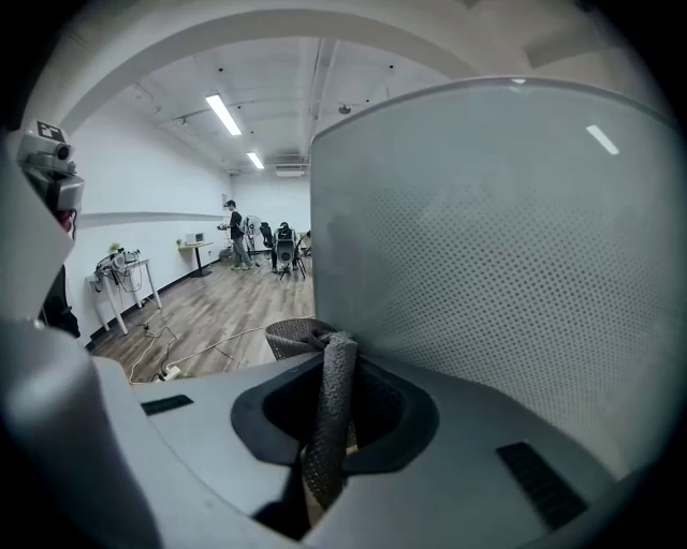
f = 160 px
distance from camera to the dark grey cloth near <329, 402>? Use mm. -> 82 mm
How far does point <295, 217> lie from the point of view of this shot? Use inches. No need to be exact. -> 204 in
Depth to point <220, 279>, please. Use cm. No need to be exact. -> 289 cm
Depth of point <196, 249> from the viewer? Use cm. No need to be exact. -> 298 cm
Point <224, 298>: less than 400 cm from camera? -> yes
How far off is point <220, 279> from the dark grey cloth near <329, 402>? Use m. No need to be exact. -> 3.78 m
